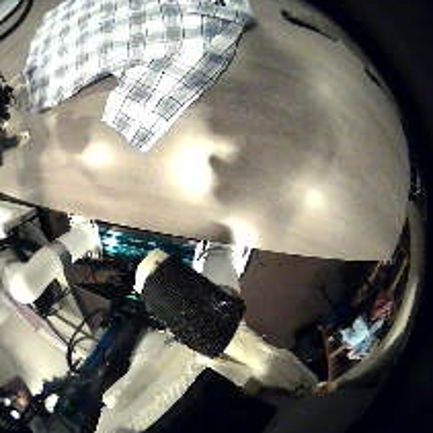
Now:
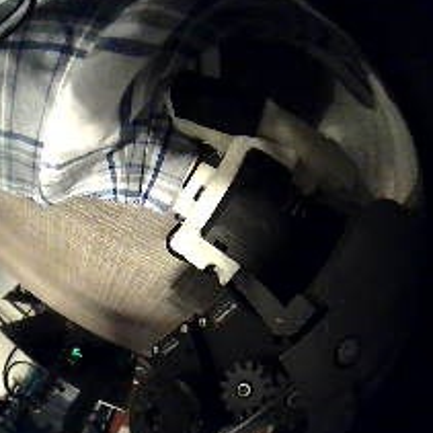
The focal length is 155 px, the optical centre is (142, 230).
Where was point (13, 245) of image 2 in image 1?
[106, 186]
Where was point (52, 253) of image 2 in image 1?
[131, 175]
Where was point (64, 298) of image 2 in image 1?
[135, 205]
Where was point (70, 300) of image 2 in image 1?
[139, 204]
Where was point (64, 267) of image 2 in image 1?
[136, 180]
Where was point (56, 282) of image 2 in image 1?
[131, 194]
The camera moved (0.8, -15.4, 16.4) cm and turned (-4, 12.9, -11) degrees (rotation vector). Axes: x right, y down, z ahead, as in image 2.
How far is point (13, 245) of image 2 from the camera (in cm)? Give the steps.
Match in image 1: (106, 186)
Lens distortion: too large to triangulate
Estimated depth ≈ 13.4 cm
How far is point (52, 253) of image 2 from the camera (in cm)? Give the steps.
Match in image 1: (131, 175)
Lens distortion: too large to triangulate
Estimated depth ≈ 11.2 cm
